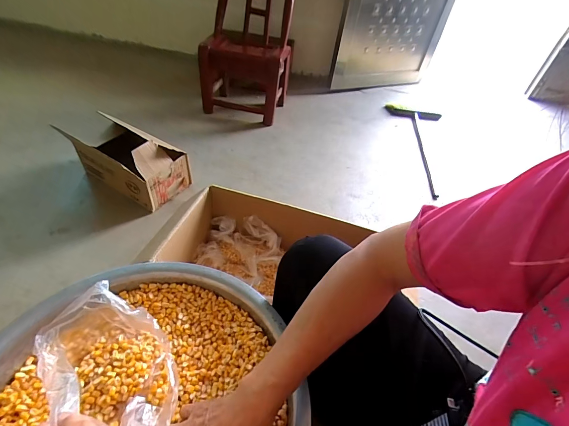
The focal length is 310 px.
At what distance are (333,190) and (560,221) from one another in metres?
0.979

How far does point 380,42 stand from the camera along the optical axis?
1.544m

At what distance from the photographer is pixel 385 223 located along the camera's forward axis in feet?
3.523

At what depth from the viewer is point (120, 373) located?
0.425 m

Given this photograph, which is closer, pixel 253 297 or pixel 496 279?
pixel 496 279

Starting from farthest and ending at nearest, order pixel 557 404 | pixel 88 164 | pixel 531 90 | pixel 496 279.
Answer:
pixel 531 90 > pixel 88 164 > pixel 496 279 > pixel 557 404

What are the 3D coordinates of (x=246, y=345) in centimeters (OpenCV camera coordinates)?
(-5.8, 20.3, 46.8)

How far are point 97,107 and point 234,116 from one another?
59.7 cm

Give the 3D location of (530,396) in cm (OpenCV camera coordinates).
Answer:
(17.4, 13.0, 21.6)

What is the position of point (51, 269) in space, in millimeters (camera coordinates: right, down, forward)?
(-633, 153, 832)

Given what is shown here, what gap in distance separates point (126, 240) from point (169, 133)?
0.576m

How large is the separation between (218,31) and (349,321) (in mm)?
2018

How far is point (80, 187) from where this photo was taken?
1108mm

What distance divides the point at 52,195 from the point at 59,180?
9.7 cm

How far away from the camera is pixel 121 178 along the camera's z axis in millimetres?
999

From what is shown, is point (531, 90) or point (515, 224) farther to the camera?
point (531, 90)

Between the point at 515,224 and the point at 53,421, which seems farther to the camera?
the point at 53,421

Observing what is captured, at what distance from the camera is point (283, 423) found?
39.0cm

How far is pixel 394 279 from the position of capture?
1.143 ft

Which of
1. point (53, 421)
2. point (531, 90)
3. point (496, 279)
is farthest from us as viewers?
point (531, 90)

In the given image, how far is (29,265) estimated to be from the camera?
0.822 meters

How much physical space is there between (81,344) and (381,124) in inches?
58.83

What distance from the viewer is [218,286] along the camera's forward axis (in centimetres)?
52.0
